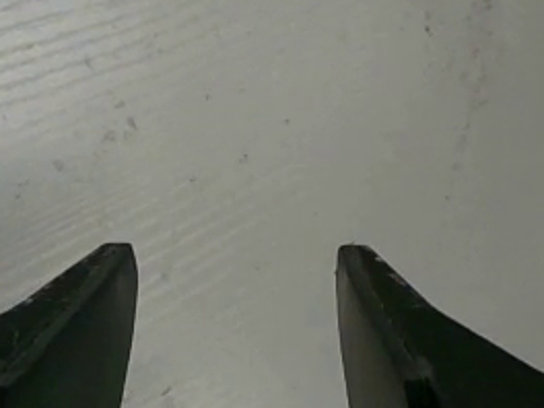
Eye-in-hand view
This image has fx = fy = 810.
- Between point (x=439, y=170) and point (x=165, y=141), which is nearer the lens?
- point (x=165, y=141)
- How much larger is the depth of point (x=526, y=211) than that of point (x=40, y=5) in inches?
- 4.0 in
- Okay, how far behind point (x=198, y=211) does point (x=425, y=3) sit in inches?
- 2.5 in
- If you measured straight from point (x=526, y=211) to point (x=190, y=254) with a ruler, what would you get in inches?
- 5.7 in
